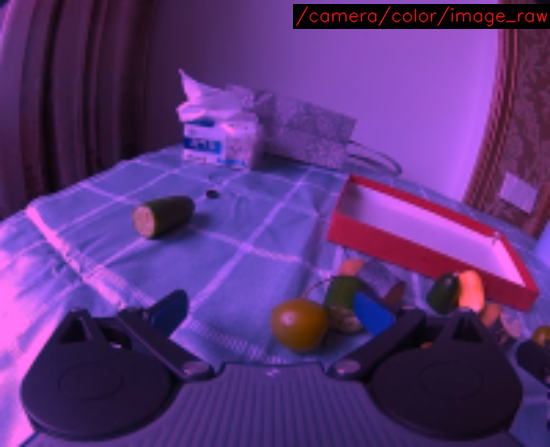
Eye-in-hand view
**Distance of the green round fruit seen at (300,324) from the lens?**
roughly 14.3 centimetres

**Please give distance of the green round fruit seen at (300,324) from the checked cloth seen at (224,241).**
roughly 12.9 centimetres

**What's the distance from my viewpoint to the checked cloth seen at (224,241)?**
roughly 24.6 centimetres

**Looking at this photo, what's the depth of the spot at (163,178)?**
roughly 34.4 centimetres

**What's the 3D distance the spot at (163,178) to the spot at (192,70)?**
roughly 69.2 centimetres

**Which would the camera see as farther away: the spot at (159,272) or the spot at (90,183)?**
the spot at (90,183)

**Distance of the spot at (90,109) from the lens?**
roughly 60.2 centimetres

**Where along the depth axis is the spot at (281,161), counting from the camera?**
roughly 51.2 centimetres

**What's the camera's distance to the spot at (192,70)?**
roughly 78.6 centimetres

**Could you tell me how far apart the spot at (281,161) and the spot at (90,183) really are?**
roughly 35.8 centimetres

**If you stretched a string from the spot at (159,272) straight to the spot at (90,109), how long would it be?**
roughly 76.1 centimetres

